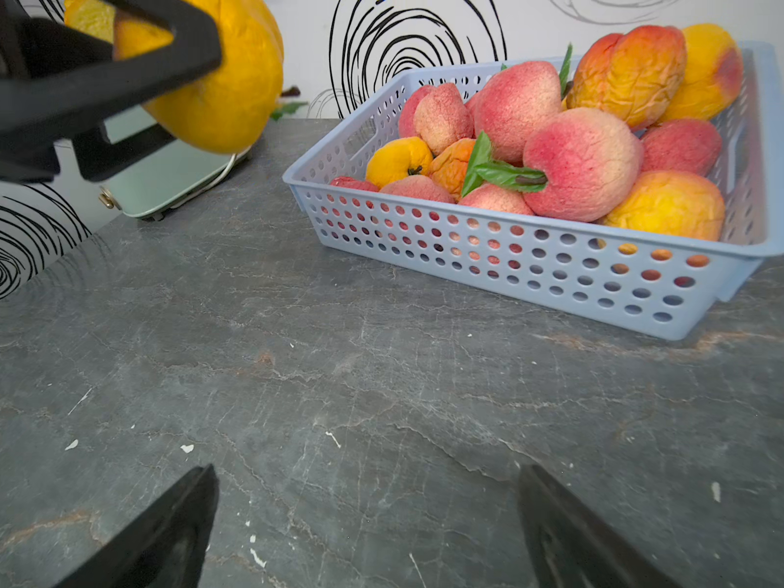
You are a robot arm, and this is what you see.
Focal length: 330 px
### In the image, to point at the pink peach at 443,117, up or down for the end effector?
Up

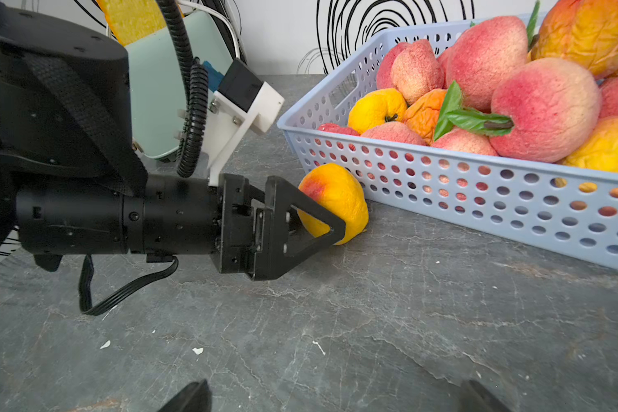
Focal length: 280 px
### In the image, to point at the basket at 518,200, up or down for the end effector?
Up

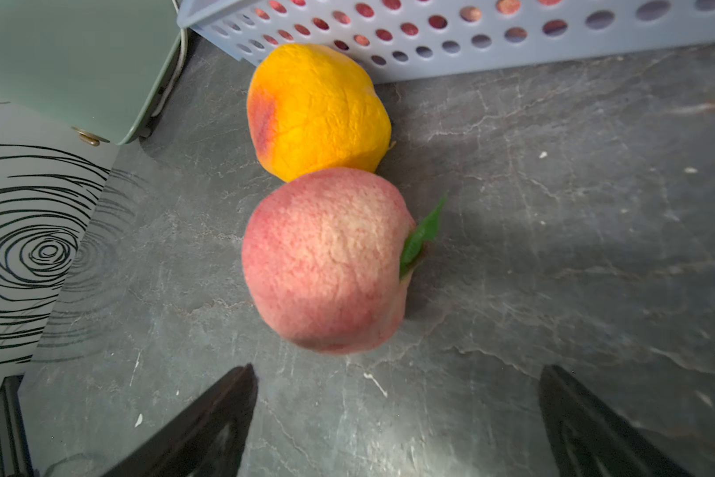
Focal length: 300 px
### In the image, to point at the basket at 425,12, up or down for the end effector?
Up

